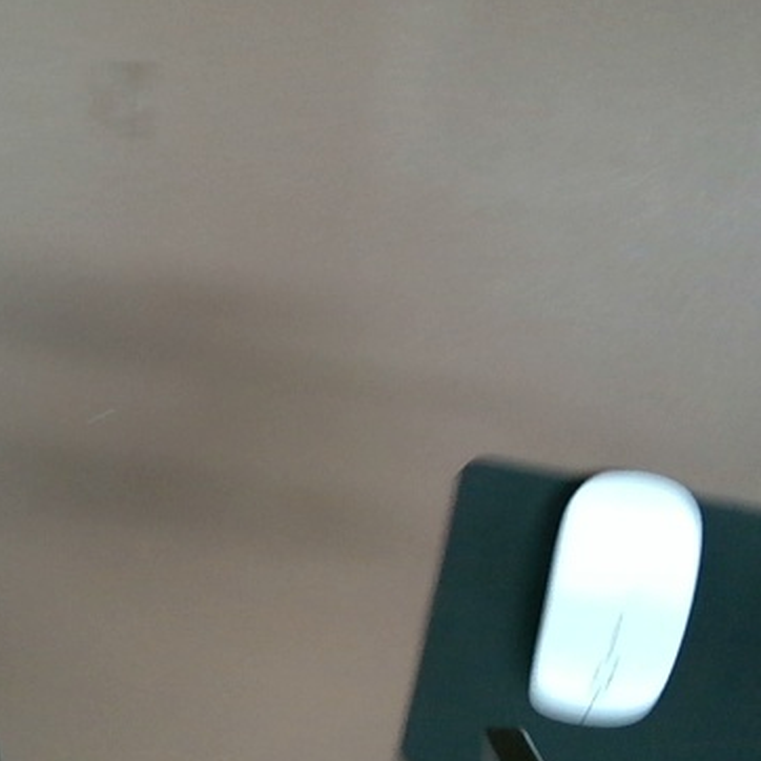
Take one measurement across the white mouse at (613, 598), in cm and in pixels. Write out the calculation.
Physical size ≈ 5.8 cm
Edges: (549, 586), (687, 613)
Size in the image = √((687 − 549)² + (613 − 586)²) = 141 px
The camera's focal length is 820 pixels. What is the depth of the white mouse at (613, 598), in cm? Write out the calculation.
Distance from the camera = focal length × physical size / size in the image = 820 × 5.8 / 141 = 33.7 cm
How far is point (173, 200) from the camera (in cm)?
34.4
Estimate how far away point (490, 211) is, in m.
0.332
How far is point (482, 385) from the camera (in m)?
0.349
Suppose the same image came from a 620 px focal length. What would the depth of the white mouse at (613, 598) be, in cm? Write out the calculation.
Distance from the camera = focal length × physical size / size in the image = 620 × 5.8 / 141 = 25.5 cm
